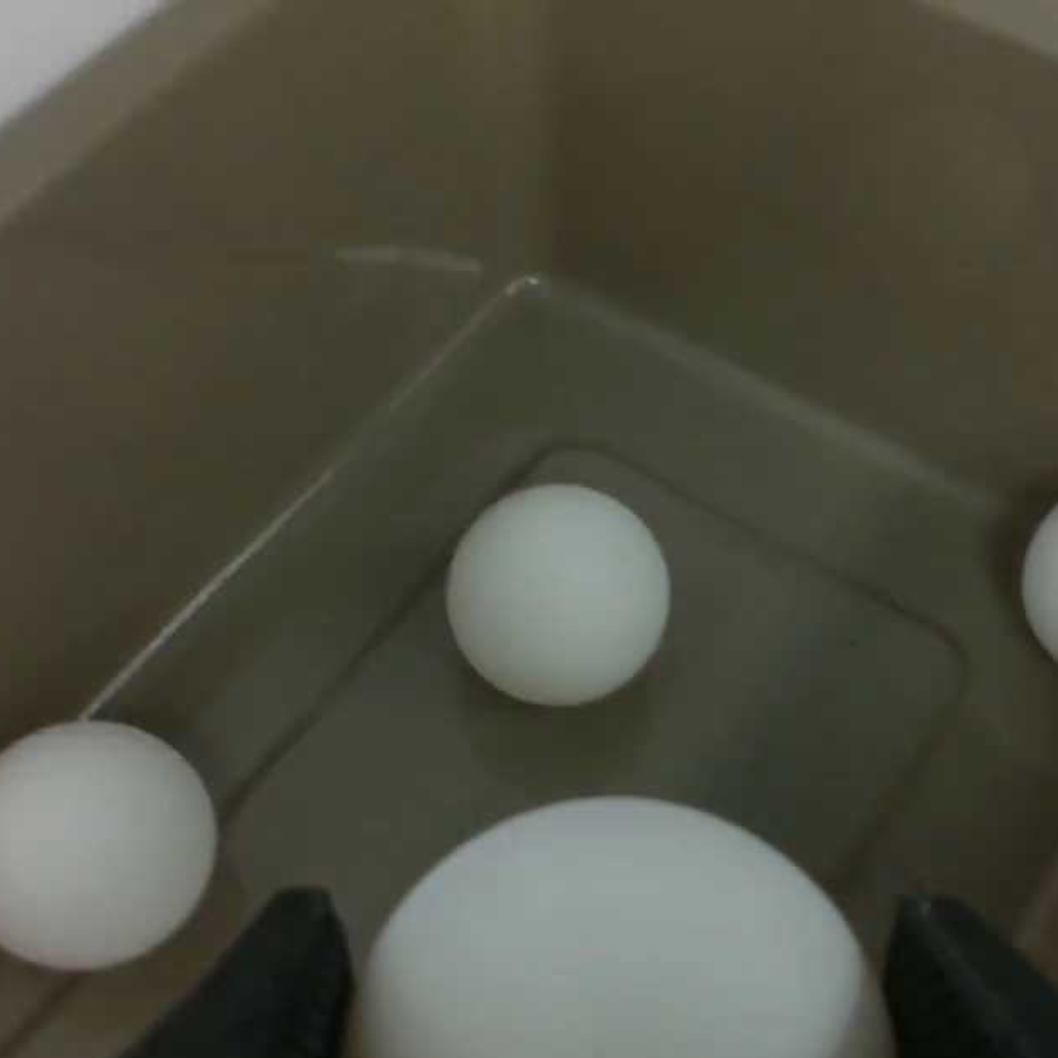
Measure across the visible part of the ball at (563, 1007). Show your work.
Actual size ≈ 3.7 cm
Opposite edges: (354, 1007), (884, 1007)
Apparent size = 884 - 354 = 530 px
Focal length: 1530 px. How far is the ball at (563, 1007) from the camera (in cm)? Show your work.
Depth = focal length * actual size / apparent size = 1530 * 3.7 / 530 = 10.7 cm
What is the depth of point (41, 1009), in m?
0.25
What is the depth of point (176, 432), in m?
0.27
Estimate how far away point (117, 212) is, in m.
0.24
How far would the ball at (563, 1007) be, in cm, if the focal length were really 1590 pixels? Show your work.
Depth = focal length * actual size / apparent size = 1590 * 3.7 / 530 = 11.1 cm
